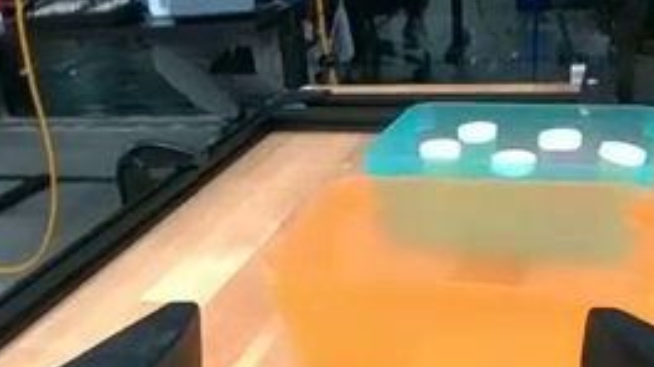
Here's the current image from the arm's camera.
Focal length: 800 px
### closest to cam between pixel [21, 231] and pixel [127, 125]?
Pixel [21, 231].

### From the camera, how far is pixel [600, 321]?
~0.101 m.

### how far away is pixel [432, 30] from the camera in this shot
~3.129 m.

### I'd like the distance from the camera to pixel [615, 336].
~0.095 m.

